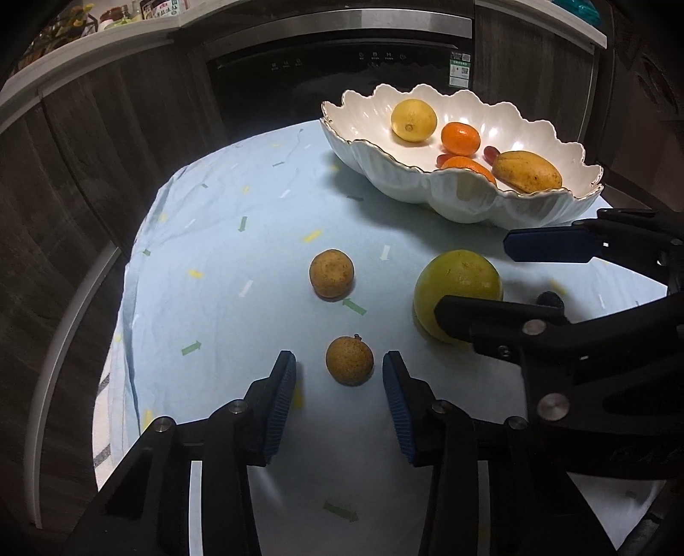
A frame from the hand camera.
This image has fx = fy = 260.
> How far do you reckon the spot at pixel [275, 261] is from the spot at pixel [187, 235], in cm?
About 9.9 cm
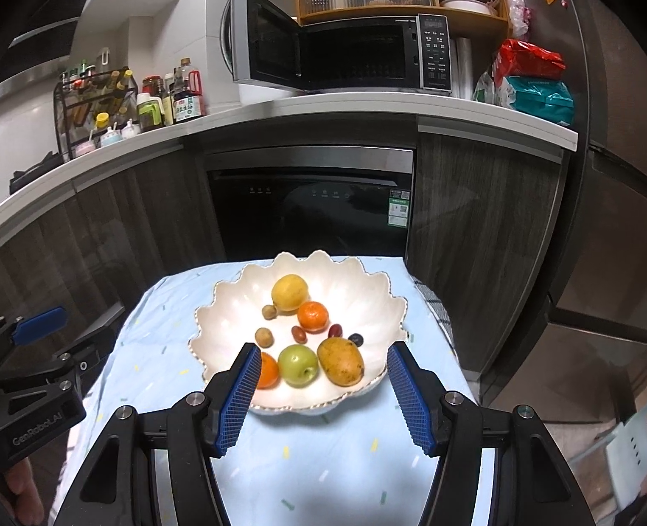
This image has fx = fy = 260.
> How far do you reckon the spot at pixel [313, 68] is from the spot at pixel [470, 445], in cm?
About 86.5 cm
